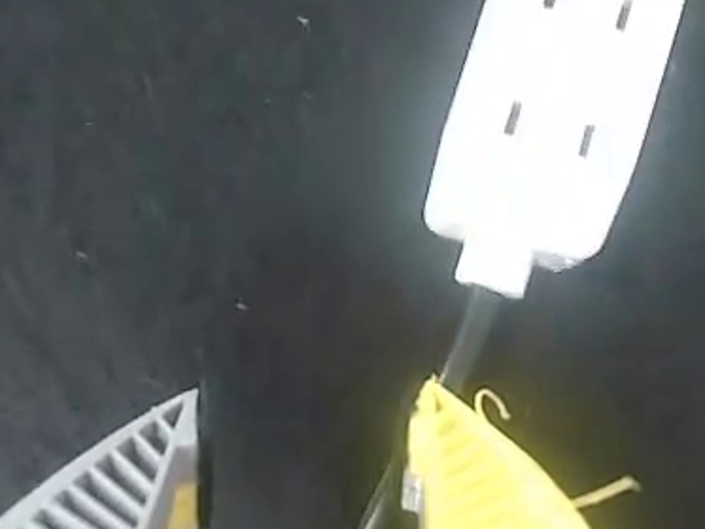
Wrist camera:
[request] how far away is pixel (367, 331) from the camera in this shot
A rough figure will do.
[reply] Approx. 15 cm
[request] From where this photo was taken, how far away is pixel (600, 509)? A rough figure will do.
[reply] Approx. 15 cm
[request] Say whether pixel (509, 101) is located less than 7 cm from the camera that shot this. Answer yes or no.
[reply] No
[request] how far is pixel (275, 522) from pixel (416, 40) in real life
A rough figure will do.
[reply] Approx. 9 cm
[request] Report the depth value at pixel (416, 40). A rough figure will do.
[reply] Approx. 16 cm
